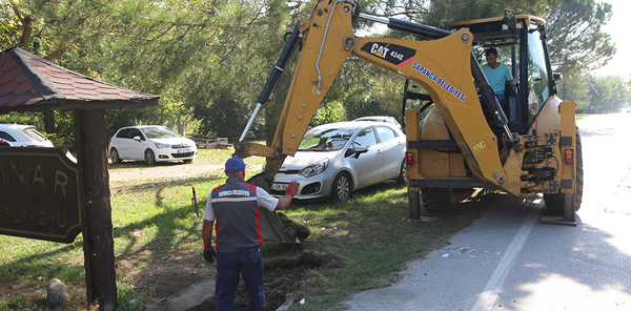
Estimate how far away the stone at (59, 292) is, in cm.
517.2
